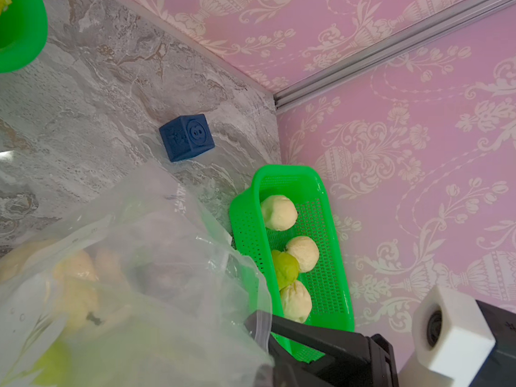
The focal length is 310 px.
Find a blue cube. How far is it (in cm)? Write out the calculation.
Pixel: (187, 138)
Opposite edges: (164, 144), (209, 128)
Size in pixels = sqrt((209 - 164)^2 + (144 - 128)^2) = 48 px
Physical size ≈ 7.4 cm
Depth = focal length * physical size / size in pixels = 310 * 7.4 / 48 = 47.8 cm
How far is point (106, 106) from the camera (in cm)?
42.9
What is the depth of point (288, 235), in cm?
72.2
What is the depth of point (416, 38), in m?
0.663
